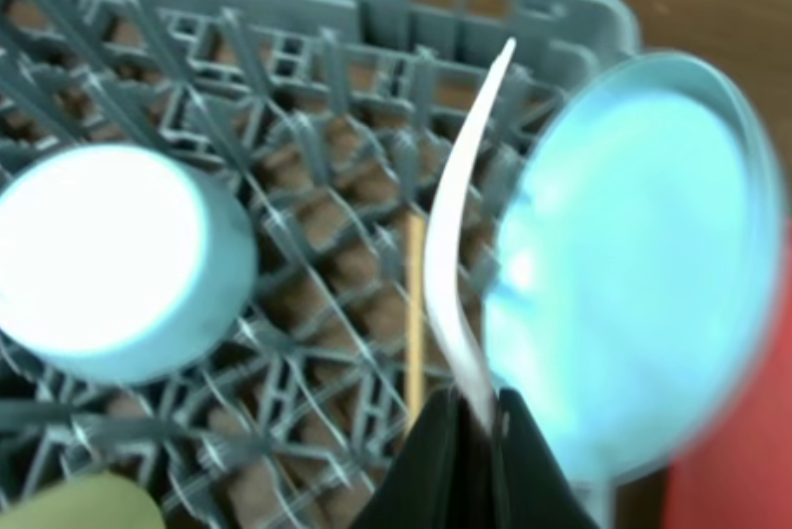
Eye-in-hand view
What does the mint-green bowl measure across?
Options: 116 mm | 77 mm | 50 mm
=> 116 mm
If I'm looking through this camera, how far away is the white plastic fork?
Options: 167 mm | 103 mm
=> 103 mm
